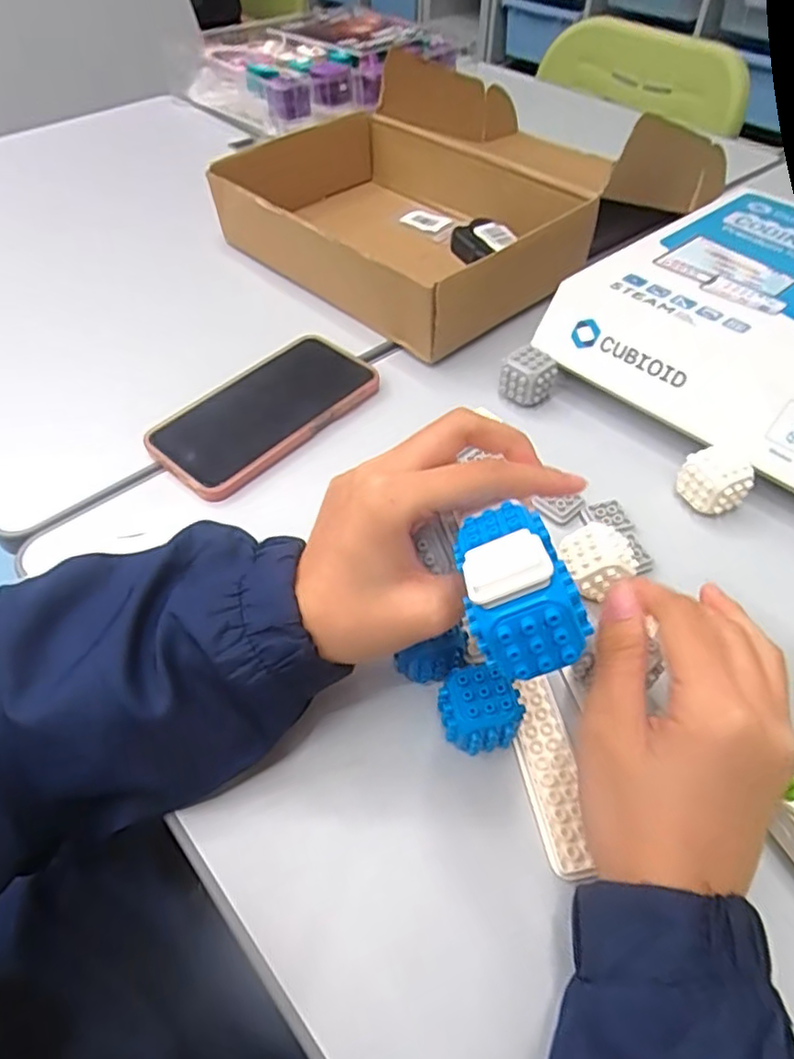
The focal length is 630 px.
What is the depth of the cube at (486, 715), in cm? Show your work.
Opposite edges: (480, 663), (480, 753)
Physical span ≈ 4.3 cm
Span in the image = 753 − 663 = 90 px
Distance = focal length × physical span ÷ span in the image = 630 × 4.3 ÷ 90 = 30.1 cm
